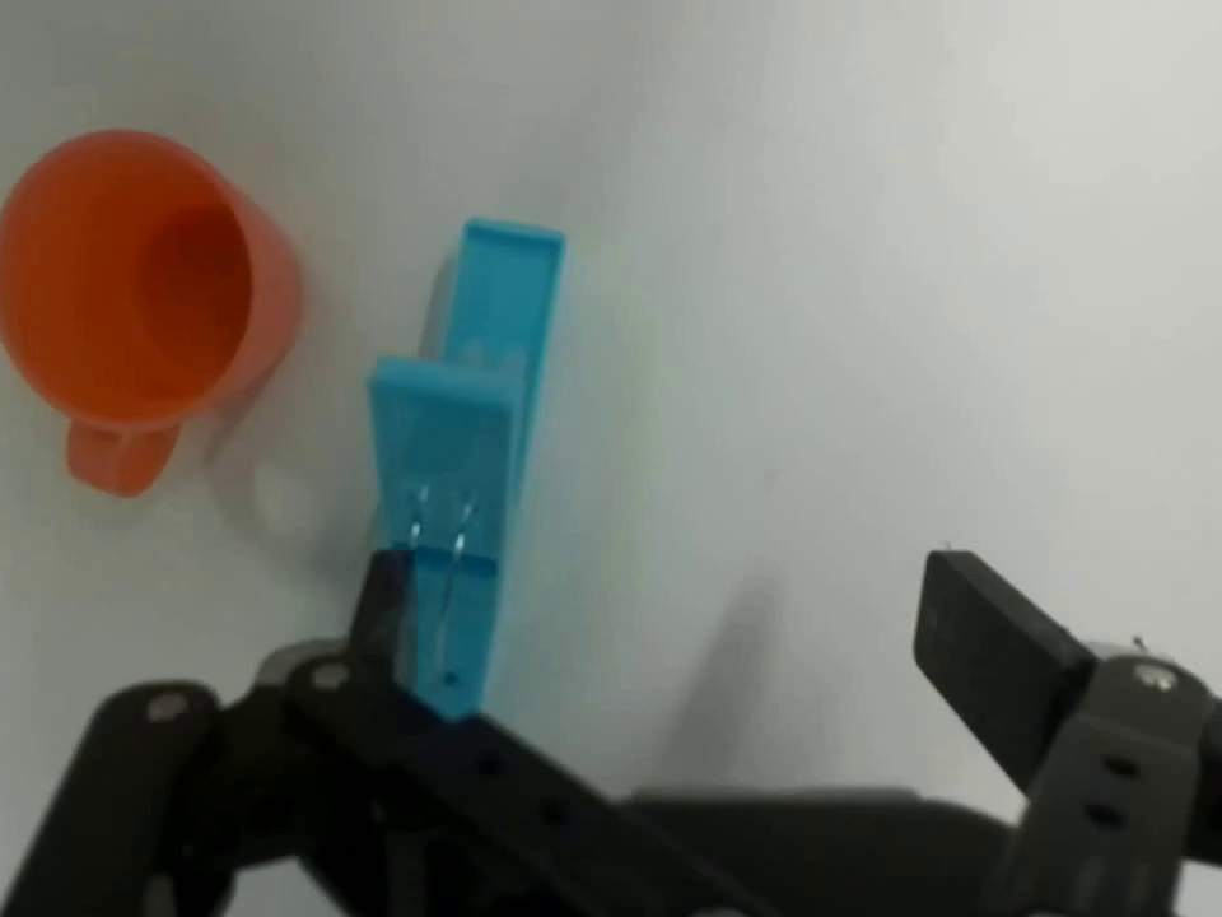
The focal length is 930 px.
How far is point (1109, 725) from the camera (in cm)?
9.8
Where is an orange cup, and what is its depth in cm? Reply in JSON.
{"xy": [148, 294], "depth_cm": 22.0}
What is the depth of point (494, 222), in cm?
19.3
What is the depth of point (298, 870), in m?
0.244
